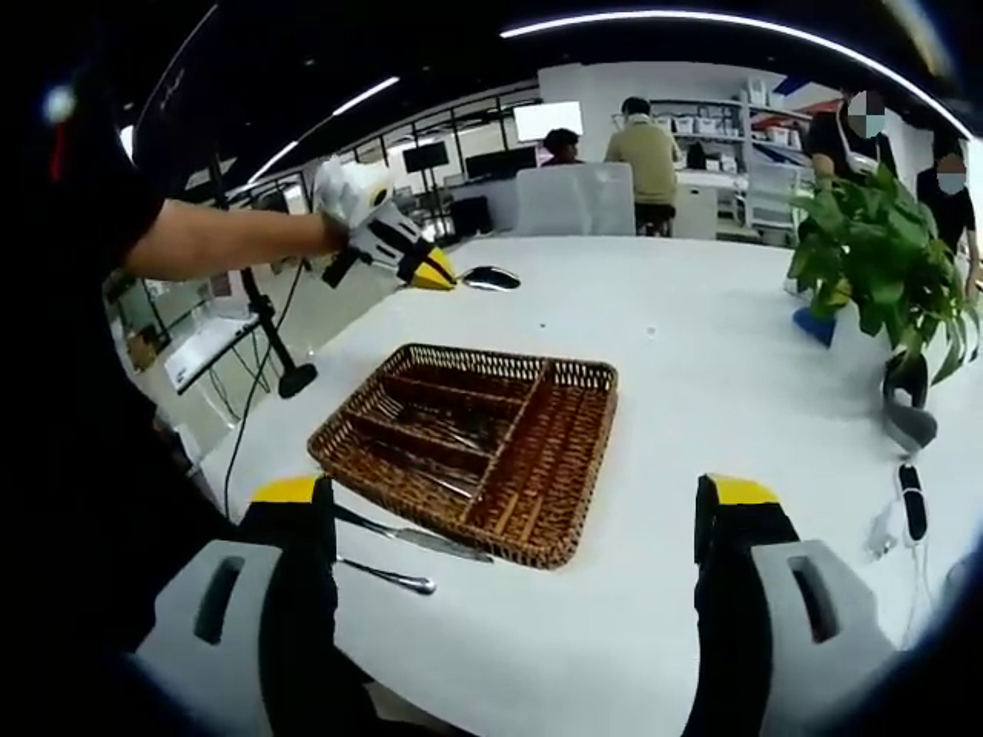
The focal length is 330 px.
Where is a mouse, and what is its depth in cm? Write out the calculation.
Location: (493, 277)
Opposite edges: (460, 278), (518, 278)
Size in the image = 518 - 460 = 58 px
Real size ≈ 6.4 cm
Distance = focal length * real size / size in the image = 330 * 6.4 / 58 = 36.4 cm
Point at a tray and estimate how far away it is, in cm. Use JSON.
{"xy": [578, 461], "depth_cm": 33.9}
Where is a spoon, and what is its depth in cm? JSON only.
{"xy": [389, 576], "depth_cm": 24.8}
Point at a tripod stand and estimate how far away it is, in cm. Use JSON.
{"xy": [297, 380], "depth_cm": 56.3}
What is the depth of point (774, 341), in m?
0.425
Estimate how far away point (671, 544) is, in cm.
23.1
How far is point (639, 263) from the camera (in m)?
0.790
